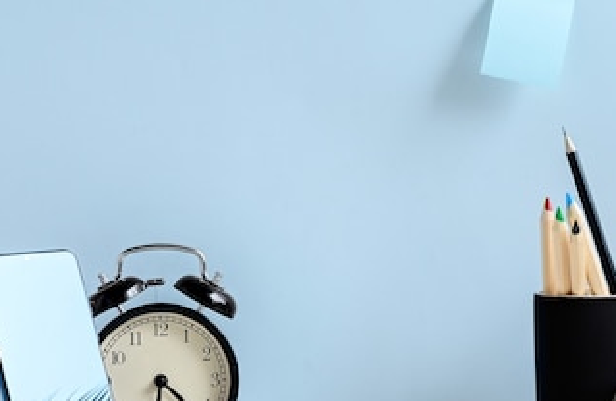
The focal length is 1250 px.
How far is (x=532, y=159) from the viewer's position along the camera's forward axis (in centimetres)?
120

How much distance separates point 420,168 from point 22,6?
40cm

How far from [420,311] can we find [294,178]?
177 mm

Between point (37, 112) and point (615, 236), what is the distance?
564 mm

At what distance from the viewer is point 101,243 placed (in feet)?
3.92

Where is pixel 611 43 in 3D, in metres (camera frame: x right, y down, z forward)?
(0.29, -0.15, 1.19)

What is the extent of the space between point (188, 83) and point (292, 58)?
10 centimetres

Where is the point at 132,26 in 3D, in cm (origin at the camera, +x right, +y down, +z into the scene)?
(-17, -17, 119)

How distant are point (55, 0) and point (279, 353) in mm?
395

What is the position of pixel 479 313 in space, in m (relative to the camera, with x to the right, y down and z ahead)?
(0.17, 0.11, 1.21)

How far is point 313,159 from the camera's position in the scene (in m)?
1.20

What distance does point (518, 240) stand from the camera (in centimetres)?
120

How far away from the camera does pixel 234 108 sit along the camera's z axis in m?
1.19

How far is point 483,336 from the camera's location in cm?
121

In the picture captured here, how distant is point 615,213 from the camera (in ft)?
3.92

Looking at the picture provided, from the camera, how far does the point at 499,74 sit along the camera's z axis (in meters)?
1.18

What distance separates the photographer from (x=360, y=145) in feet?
3.93

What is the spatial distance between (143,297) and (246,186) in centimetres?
14
